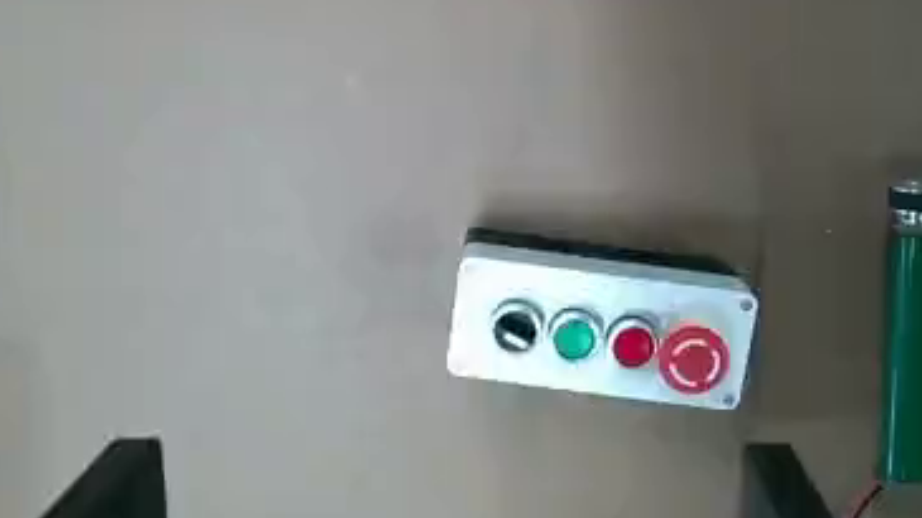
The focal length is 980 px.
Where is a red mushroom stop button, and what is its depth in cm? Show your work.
Pixel: (695, 360)
Opposite edges: (660, 360), (728, 360)
Span in the image = 728 − 660 = 68 px
Real span ≈ 3.8 cm
Distance = focal length × real span ÷ span in the image = 980 × 3.8 ÷ 68 = 54.8 cm
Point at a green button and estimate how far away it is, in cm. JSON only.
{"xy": [572, 339], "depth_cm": 54.7}
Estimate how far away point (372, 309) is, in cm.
62.3
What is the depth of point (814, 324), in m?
0.627
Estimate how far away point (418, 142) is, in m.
0.607
